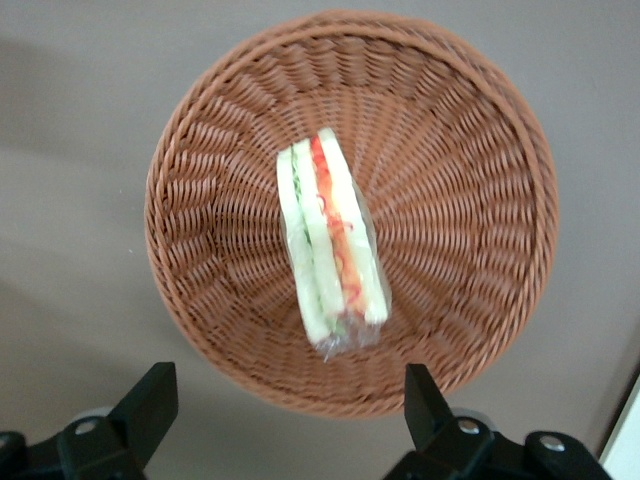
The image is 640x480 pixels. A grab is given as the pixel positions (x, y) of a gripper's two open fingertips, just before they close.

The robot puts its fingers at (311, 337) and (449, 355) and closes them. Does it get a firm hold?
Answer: No

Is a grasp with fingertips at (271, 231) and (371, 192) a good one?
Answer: Yes

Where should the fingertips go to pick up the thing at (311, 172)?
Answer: [[286, 300], [397, 250]]

